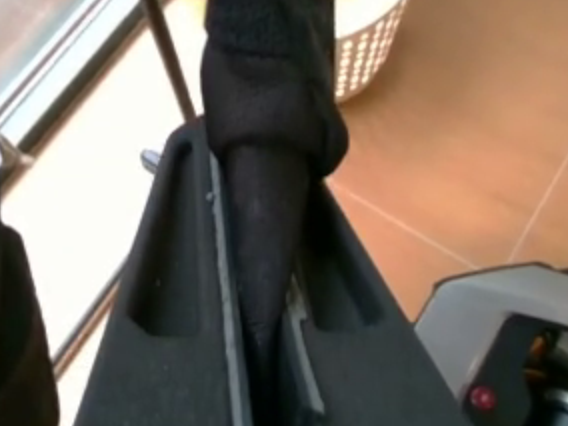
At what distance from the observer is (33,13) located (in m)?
1.35

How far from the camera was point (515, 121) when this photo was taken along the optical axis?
1.43m

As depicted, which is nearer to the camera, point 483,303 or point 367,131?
point 483,303

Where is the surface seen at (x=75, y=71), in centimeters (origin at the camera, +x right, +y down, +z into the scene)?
(-48.1, -32.8, 142.3)

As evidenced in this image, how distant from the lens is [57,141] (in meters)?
1.42

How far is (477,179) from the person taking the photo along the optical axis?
139.0 cm

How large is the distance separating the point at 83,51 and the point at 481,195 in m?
0.92

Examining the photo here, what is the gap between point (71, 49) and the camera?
1443 mm

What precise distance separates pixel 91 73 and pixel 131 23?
156 millimetres

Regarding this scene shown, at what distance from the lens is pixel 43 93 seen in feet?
4.61

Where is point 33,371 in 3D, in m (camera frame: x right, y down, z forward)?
(-0.230, 0.145, 0.577)

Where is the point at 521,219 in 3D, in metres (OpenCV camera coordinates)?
(0.455, 0.008, 1.359)

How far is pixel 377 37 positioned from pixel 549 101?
1.517 ft

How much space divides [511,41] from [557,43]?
0.306 ft

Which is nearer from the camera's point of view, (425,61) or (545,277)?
(545,277)

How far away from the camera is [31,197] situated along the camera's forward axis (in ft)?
4.52

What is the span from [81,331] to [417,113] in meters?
0.84

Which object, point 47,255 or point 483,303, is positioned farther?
point 47,255

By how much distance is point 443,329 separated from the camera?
40.60 inches

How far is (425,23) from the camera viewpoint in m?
1.51

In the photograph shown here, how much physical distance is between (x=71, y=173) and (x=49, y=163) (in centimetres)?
6.0
